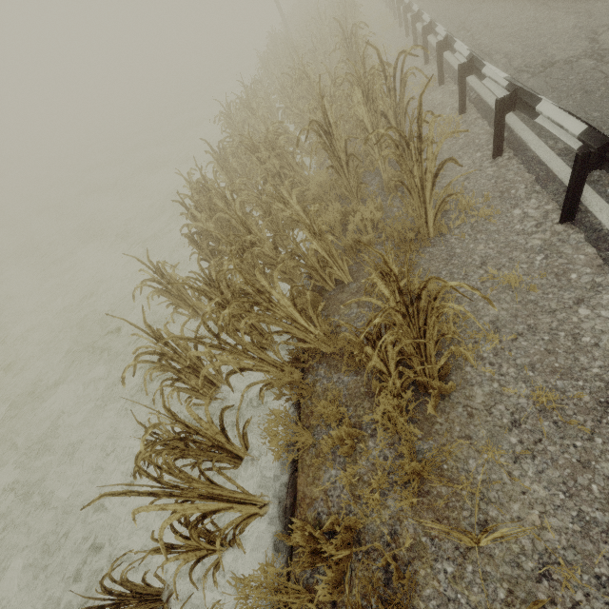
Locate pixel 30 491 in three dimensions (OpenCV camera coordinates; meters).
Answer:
(-4.64, 3.17, 5.16)

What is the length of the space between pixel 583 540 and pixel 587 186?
388 centimetres

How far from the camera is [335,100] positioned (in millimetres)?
7039

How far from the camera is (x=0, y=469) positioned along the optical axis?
5855 mm

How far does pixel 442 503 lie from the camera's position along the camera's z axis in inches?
98.9

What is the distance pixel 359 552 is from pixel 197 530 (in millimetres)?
1391

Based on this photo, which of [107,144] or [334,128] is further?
[107,144]

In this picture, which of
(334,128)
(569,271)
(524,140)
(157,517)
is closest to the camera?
(569,271)

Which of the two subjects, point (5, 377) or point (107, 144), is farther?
point (107, 144)

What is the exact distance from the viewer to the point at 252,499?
10.3ft

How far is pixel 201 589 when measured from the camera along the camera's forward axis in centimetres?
324

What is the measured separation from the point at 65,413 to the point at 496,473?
7412 millimetres

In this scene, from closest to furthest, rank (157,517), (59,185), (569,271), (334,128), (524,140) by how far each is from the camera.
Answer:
(569,271)
(157,517)
(334,128)
(524,140)
(59,185)

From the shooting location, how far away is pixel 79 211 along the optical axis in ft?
56.4

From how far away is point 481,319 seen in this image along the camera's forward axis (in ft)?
11.2

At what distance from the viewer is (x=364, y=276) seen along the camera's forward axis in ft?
14.8

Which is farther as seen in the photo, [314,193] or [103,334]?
[103,334]

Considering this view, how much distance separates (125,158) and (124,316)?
781 inches

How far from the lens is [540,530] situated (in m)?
2.22

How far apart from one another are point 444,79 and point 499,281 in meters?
6.93
